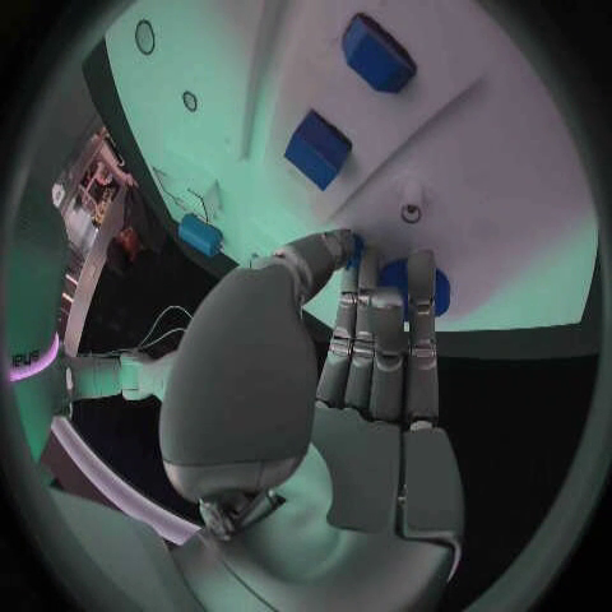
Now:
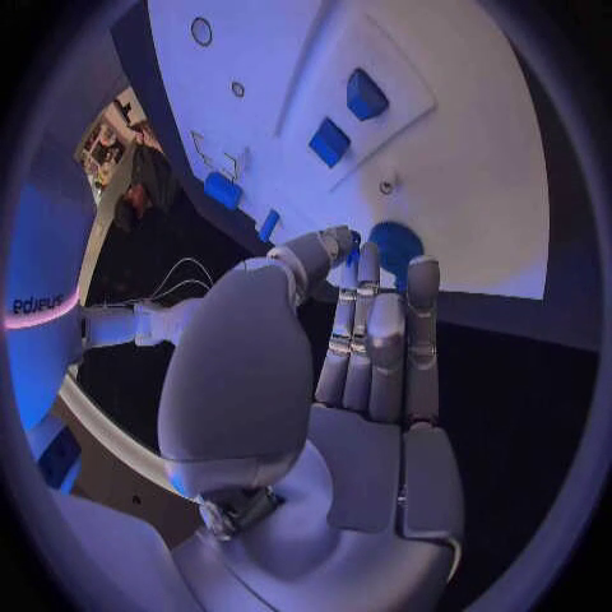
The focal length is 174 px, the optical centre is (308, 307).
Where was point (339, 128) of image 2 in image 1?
[332, 124]
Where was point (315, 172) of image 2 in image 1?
[302, 201]
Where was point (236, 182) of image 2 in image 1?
[212, 224]
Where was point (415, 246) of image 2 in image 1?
[442, 287]
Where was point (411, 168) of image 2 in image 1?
[444, 180]
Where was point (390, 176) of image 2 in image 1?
[416, 195]
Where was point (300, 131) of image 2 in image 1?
[275, 144]
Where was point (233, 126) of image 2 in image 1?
[194, 154]
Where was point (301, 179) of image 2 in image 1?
[284, 212]
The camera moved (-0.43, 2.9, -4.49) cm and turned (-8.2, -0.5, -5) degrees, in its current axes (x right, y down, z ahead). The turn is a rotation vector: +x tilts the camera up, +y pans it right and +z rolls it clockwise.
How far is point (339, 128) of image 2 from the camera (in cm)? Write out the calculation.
Match in image 1: (332, 124)
Lens distortion: too large to triangulate
Depth by eye: about 9.2 cm
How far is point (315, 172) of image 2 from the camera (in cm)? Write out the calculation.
Match in image 1: (302, 201)
Lens distortion: too large to triangulate
Depth by eye: about 14.7 cm
